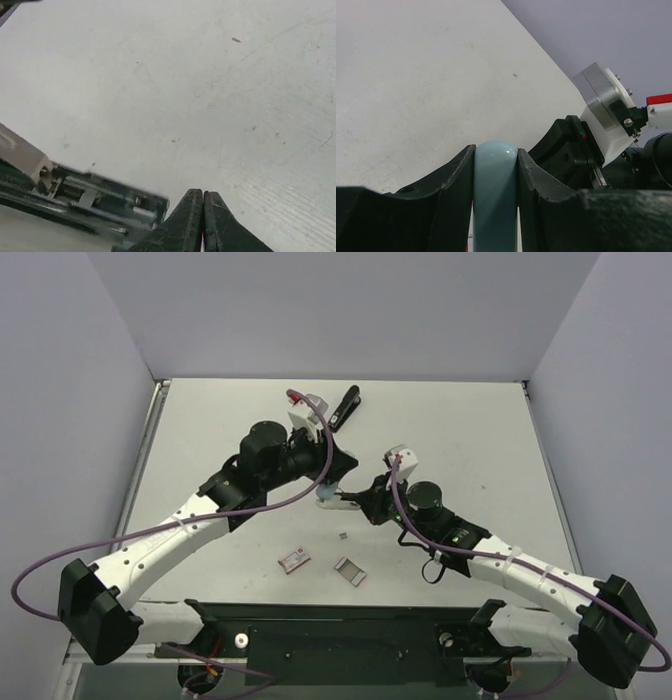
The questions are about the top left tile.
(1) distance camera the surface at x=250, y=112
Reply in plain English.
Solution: Roughly 36.2 cm.
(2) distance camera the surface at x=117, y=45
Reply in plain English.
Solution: Roughly 49.4 cm.
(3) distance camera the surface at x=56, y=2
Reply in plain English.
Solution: Roughly 59.9 cm.
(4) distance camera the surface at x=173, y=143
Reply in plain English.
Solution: Roughly 38.6 cm.
